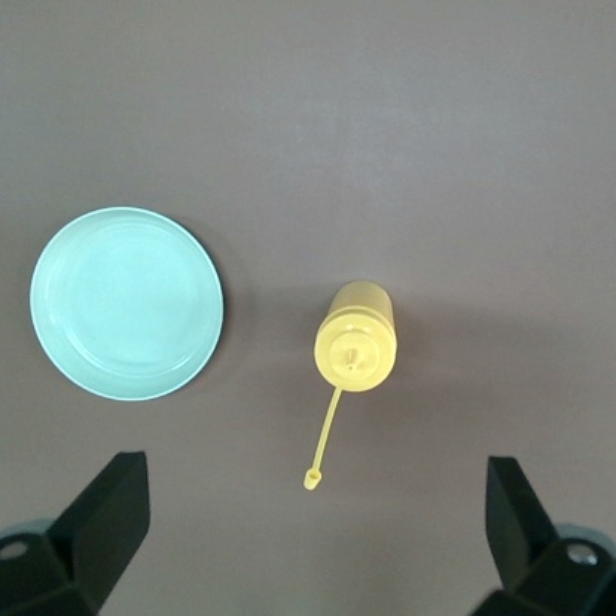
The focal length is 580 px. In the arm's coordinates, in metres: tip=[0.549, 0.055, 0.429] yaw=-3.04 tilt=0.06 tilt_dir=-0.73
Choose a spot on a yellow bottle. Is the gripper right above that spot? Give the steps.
Yellow bottle: pixel (354, 344)
Going straight down, the gripper lands at: (357, 314)
Offset right in the image ≈ -0.002 m
Offset up in the image ≈ -0.021 m
Image right, in the arm's axes = (cos(yaw), sin(yaw)) = (cos(-3.04), sin(-3.04)) = (-0.995, -0.101)
Image up, in the arm's axes = (-sin(yaw), cos(yaw)) = (0.101, -0.995)
Move = offset right · image right + offset up · image up = -0.002 · (-0.995, -0.101) + (-0.021) · (0.101, -0.995) = (0.000, 0.021) m
Target = tip + move = (0.549, 0.055) + (0.000, 0.021) = (0.549, 0.076) m
Length of the move = √(0.000² + 0.021²) = 0.021 m
Lined up (within 0.02 m)? 0.021 ≥ 0.02, so no
